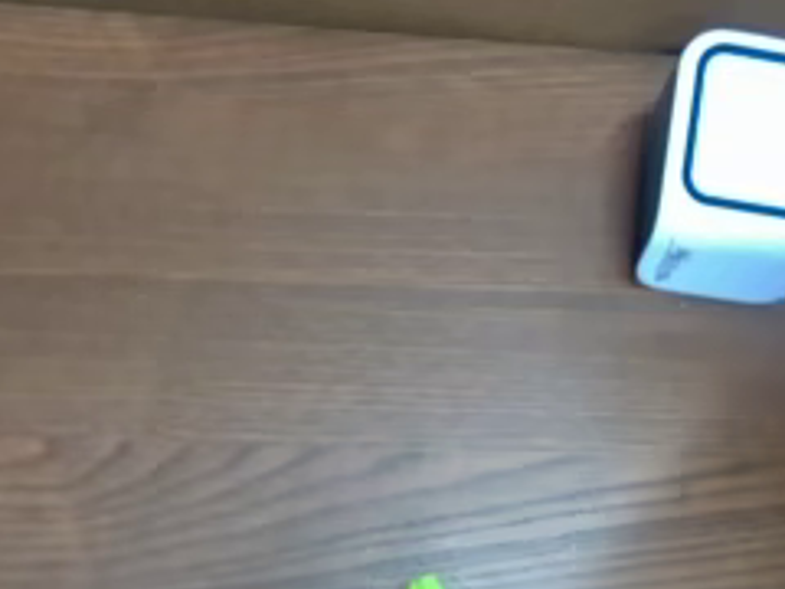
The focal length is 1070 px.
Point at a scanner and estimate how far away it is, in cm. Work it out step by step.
Location: (740, 168)
Edges: (718, 298), (756, 35)
Size in the image = sqrt((756 - 718)^2 + (298 - 35)^2) = 266 px
Actual size: about 13.9 cm
Depth = focal length * actual size / size in the image = 1070 * 13.9 / 266 = 55.9 cm
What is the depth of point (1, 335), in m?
0.54
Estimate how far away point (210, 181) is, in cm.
58.2
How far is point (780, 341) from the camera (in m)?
0.60
